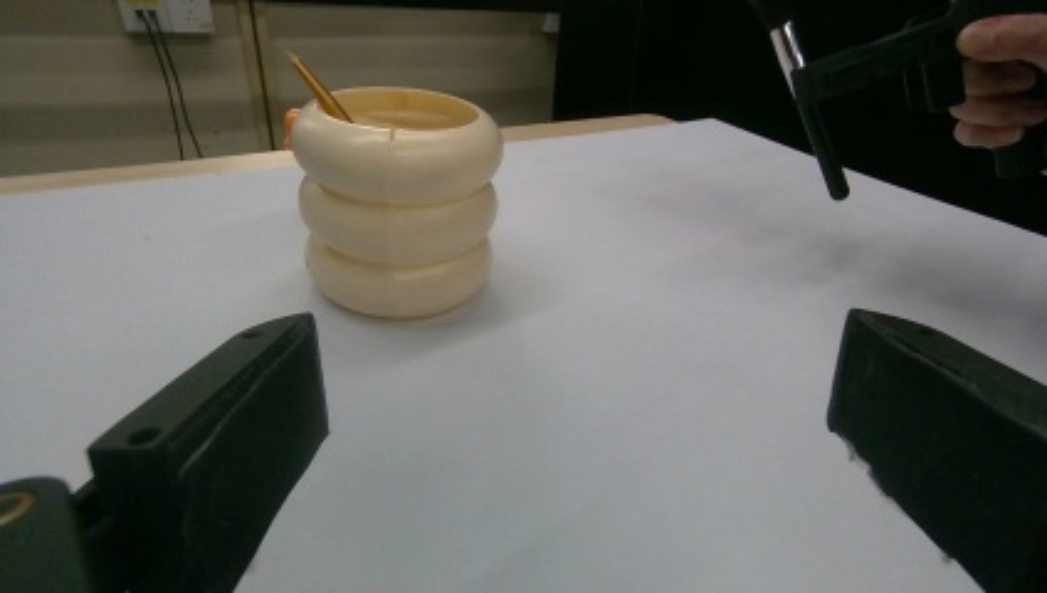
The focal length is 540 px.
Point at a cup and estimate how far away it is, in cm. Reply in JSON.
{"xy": [398, 198], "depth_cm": 24.0}
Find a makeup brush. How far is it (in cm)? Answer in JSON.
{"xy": [332, 107], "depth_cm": 25.5}
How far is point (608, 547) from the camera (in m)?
0.188
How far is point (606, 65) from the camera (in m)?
1.493
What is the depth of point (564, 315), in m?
0.304
